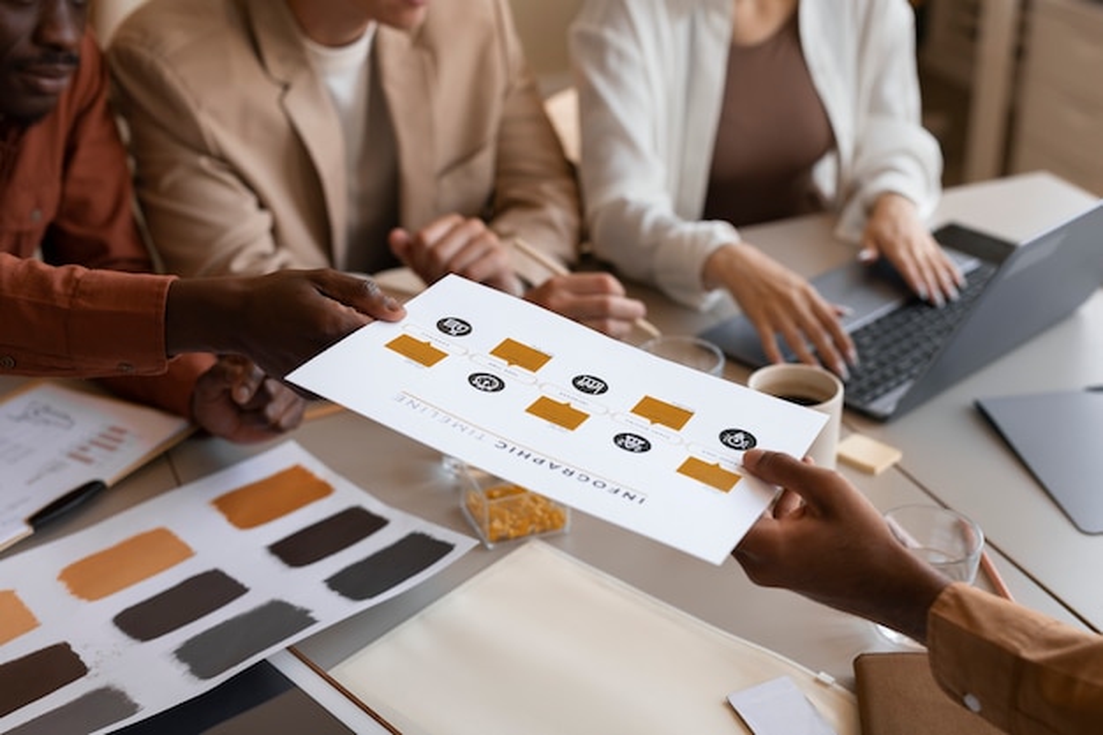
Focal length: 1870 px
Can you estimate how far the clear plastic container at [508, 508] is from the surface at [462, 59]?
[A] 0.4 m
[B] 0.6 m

B

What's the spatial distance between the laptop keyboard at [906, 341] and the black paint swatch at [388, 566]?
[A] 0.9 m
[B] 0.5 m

B

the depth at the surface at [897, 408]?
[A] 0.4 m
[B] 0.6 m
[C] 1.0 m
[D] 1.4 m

D

